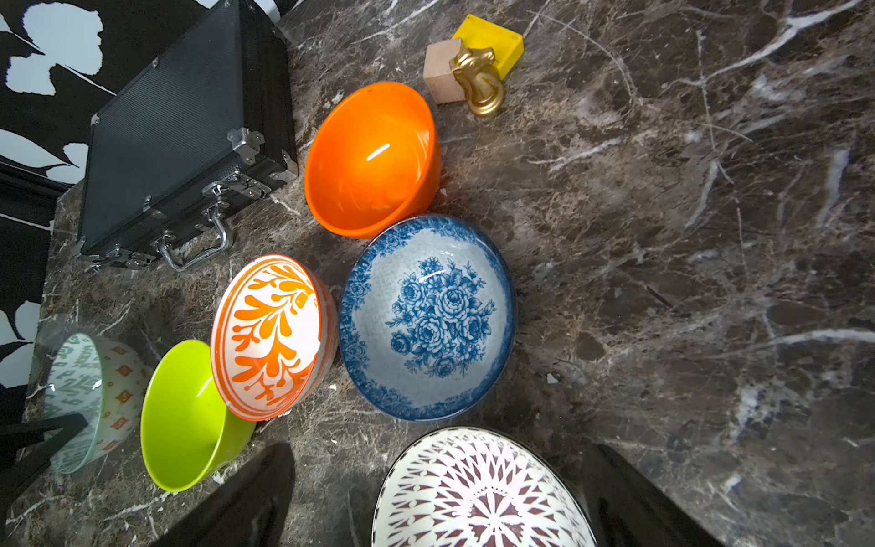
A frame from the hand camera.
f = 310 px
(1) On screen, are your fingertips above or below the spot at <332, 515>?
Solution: The fingertips appear above the spot at <332, 515> in the shot.
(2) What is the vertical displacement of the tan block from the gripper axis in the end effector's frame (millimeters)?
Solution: Jog 110mm up.
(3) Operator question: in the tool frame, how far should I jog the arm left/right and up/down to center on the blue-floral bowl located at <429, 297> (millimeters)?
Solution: The alignment correction needed for the blue-floral bowl located at <429, 297> in the tool frame is 4mm to the left and 27mm down.
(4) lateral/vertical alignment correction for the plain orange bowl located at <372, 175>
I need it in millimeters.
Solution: 55mm to the left and 46mm up should do it.
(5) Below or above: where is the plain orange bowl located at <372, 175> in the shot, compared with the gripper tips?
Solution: In the shot, the plain orange bowl located at <372, 175> is above the gripper tips.
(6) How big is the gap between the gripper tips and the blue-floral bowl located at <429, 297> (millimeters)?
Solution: Looks like 144mm.
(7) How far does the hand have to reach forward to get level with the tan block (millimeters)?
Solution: 233mm from the fingertips.
